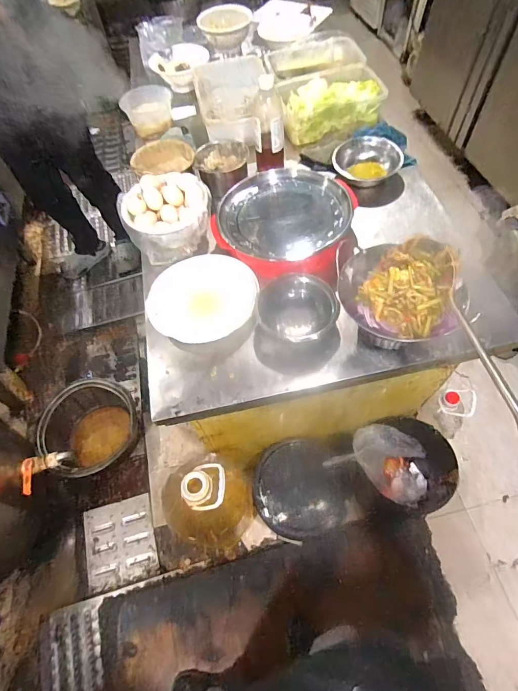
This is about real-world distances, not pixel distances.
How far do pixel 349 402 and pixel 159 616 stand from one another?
955 mm

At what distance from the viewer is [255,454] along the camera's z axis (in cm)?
126.6

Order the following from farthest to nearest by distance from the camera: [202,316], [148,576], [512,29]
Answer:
[512,29], [148,576], [202,316]

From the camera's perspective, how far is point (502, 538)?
4.360ft

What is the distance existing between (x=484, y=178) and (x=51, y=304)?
2.493m

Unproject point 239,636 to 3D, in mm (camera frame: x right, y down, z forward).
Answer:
(-64, 953, 1237)

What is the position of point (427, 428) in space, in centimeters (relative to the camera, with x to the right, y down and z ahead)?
(54.6, 26.7, 123.5)

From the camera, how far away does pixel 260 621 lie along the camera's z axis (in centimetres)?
125.6

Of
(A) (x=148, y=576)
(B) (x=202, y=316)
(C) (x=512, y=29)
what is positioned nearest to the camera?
(B) (x=202, y=316)

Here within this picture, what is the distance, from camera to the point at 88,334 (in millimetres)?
1884

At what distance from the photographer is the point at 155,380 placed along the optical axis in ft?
2.698

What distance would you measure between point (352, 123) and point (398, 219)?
382mm

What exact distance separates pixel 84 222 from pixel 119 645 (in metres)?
1.899

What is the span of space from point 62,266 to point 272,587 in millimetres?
1903

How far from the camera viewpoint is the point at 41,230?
229.3 centimetres

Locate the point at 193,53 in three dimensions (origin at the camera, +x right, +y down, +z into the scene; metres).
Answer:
(-0.247, -1.098, 1.456)

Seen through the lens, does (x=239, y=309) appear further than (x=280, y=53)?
No

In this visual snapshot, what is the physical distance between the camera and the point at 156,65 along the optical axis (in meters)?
1.440

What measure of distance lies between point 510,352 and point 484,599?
0.943 m

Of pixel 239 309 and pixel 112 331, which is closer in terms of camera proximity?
pixel 239 309

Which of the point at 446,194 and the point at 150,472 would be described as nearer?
the point at 150,472

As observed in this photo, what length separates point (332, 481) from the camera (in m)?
1.179

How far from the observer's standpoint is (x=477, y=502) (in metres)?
1.394
